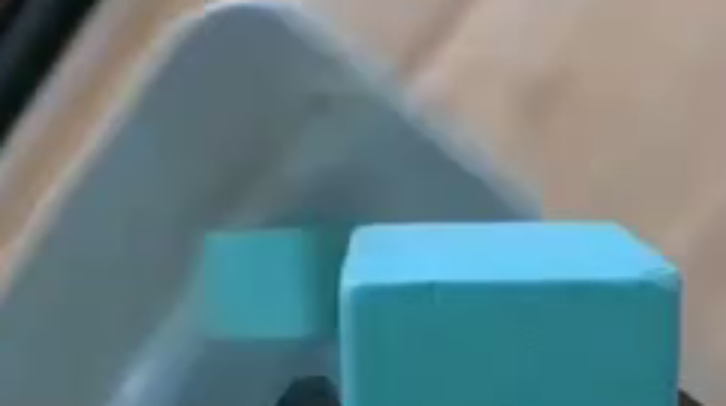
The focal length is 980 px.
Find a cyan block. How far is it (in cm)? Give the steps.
Position in the image: (269, 269)
Edges: (271, 230), (271, 338)
Span in pixels = 338 - 230 = 108 px
Actual span ~ 2.9 cm
Distance from the camera = focal length * actual span / span in pixels = 980 * 2.9 / 108 = 26.3 cm
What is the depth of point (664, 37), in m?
0.262
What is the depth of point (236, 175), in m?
0.271
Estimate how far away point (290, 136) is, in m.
0.278
